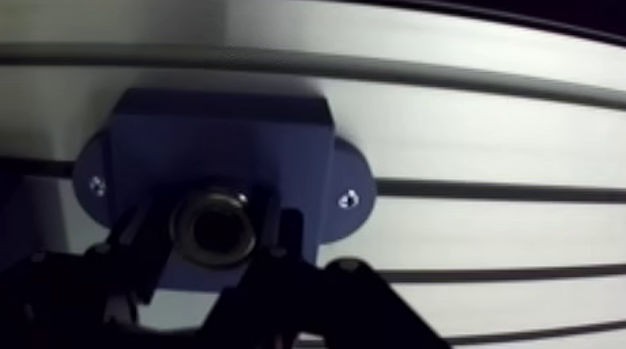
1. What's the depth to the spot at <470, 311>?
26.0 centimeters
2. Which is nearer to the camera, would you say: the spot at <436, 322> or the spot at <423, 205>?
the spot at <423, 205>
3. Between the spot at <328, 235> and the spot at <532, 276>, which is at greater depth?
the spot at <532, 276>
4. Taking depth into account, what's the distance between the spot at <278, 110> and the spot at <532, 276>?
16.7 centimeters
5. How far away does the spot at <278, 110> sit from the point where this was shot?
17.8 centimeters
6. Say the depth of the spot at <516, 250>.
24.0 centimeters
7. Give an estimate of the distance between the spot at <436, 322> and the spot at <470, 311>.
1.9 centimeters
